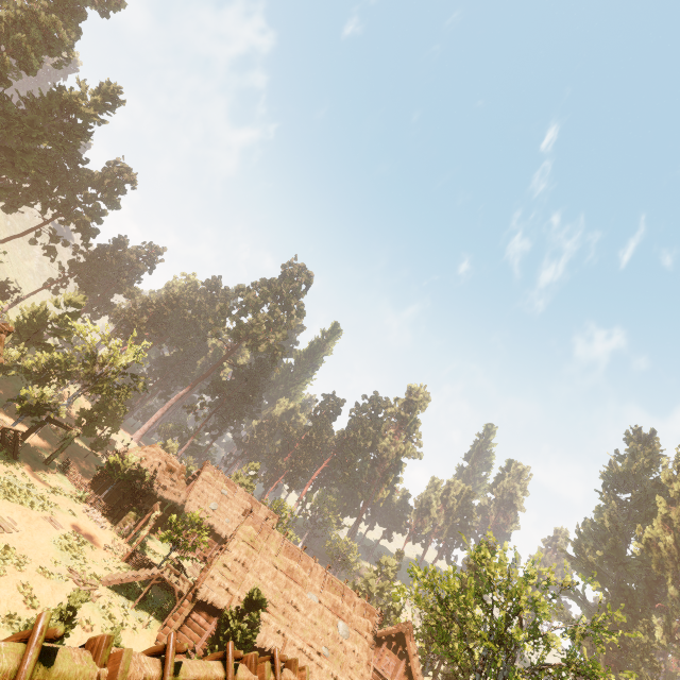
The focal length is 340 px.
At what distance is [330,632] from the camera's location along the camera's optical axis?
2223cm

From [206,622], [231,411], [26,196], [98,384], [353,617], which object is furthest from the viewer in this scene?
[231,411]

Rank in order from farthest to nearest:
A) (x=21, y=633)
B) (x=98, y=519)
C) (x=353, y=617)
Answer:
(x=98, y=519)
(x=353, y=617)
(x=21, y=633)

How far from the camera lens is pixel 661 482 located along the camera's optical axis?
73.4 m

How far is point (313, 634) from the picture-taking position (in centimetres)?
2162

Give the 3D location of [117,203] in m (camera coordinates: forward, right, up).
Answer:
(57.16, -37.42, 22.95)

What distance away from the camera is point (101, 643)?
4.66m

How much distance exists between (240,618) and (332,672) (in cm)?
676

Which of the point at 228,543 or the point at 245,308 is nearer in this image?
the point at 228,543

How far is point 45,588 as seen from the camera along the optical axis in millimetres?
17297

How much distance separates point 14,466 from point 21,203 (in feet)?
133

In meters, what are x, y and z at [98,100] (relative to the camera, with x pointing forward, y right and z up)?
(47.06, -33.46, 33.16)

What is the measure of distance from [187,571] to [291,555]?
46.6 ft

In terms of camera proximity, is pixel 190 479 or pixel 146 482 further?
pixel 190 479

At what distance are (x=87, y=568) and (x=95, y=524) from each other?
7.59m

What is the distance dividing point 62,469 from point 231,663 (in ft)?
126

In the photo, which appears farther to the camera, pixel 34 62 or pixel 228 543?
pixel 34 62

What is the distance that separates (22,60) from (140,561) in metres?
54.6

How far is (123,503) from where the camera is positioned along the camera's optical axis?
3178cm

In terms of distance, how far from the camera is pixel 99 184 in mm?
57438

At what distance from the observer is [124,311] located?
63.9m

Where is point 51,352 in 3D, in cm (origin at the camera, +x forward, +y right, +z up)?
(3925, -3330, -141)

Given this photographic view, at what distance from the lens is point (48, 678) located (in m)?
3.96
